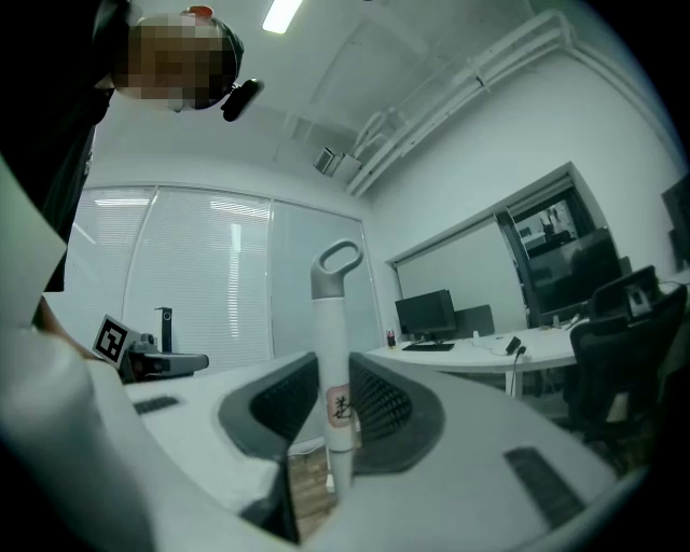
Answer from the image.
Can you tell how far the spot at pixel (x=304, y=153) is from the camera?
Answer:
193 centimetres
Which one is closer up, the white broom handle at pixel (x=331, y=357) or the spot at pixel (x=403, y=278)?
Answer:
The white broom handle at pixel (x=331, y=357)
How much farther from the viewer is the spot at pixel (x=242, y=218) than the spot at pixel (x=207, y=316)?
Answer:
32 centimetres
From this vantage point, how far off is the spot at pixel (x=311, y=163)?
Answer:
193 centimetres
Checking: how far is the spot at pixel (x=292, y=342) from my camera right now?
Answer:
123 centimetres
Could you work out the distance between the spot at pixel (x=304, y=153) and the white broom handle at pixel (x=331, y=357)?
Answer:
259 centimetres
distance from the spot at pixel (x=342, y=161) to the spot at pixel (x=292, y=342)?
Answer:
211 centimetres
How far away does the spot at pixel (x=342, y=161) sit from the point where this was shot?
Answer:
182 centimetres
